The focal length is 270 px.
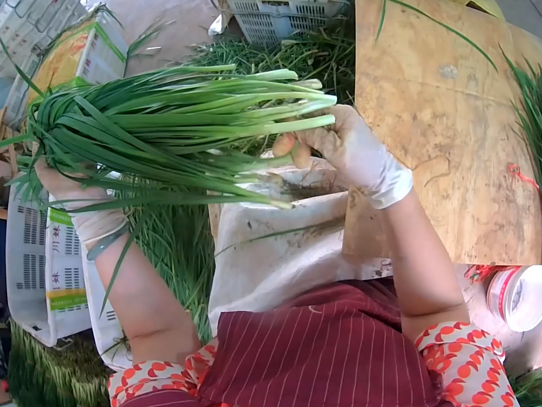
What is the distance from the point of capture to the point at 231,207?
1.530 feet

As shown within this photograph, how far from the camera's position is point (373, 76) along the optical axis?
40.6 cm

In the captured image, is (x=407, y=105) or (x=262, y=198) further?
(x=407, y=105)

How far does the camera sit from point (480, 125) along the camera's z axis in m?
0.352

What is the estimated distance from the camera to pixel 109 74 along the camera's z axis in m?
1.027

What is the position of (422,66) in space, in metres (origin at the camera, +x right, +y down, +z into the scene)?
(0.278, -0.253, 0.391)

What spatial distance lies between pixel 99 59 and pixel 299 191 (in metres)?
1.147

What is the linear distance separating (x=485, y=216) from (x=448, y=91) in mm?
230

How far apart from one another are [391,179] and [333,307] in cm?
14.7

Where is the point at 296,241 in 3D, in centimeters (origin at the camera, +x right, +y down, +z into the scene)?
(4.2, 6.4, 44.4)

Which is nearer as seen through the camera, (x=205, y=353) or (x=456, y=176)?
(x=205, y=353)

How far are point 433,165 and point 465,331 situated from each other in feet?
0.862

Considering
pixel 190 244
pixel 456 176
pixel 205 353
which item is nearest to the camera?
pixel 205 353

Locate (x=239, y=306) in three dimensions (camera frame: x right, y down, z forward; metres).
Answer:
(-0.050, 0.161, 0.398)

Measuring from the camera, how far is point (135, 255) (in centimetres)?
27.7

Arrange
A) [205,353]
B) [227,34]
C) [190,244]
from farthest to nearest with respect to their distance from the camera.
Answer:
1. [227,34]
2. [190,244]
3. [205,353]

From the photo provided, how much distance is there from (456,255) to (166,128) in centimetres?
42.0

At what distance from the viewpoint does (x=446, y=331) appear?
201 mm

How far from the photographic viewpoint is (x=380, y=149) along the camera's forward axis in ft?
0.723

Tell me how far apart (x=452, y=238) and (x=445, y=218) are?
0.035m

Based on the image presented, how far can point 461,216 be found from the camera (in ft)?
1.116

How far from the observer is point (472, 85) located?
14.35 inches

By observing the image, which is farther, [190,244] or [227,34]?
[227,34]
